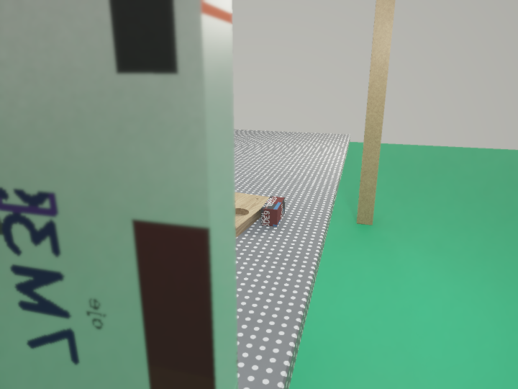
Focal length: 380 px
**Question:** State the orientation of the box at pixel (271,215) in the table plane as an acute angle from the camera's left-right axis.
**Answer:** 75 deg

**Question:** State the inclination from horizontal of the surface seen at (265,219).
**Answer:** 90 deg

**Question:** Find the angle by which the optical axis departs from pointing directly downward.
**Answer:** 72 deg

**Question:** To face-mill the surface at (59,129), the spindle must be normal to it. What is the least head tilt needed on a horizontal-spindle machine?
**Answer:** 0 deg

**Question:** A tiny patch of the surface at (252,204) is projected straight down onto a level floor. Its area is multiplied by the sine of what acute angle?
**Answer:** 90 deg

